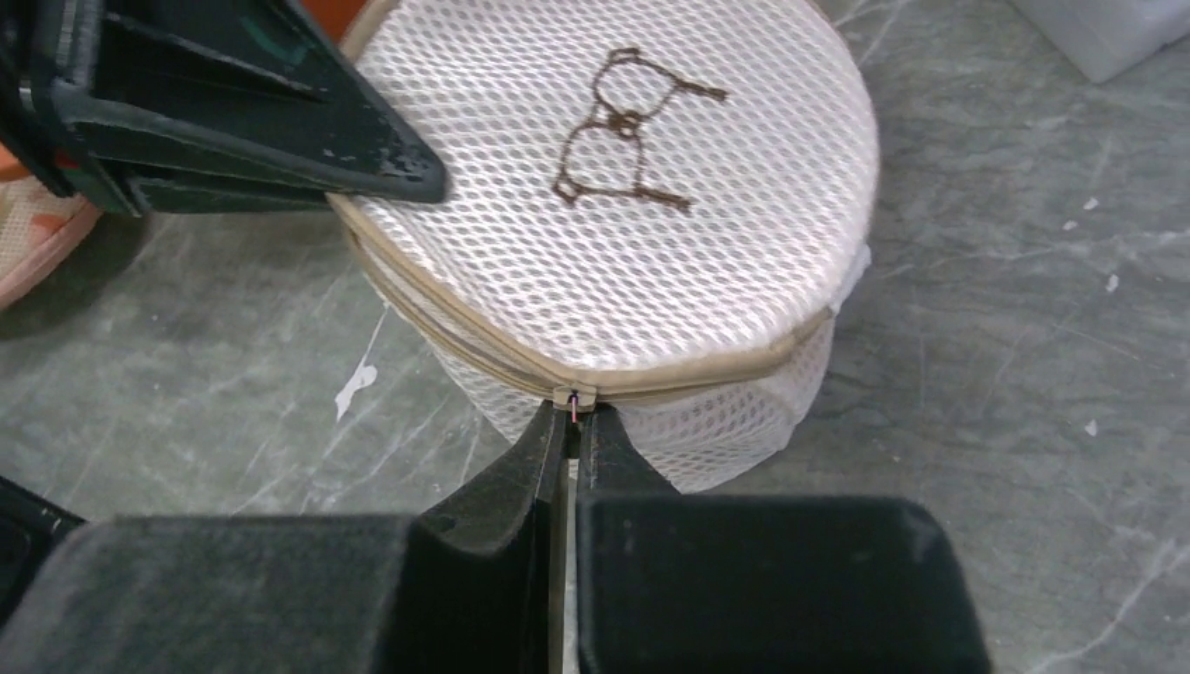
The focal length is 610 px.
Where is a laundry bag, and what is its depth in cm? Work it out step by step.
Position in the image: (626, 273)
Edge pixels: (351, 245), (865, 245)
Size in pixels = 865 - 351 = 514 px
True size: about 13.7 cm
Depth = focal length * true size / size in pixels = 610 * 13.7 / 514 = 16.3 cm
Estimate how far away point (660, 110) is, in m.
0.169
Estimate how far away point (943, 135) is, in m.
0.301
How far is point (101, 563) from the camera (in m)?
0.032
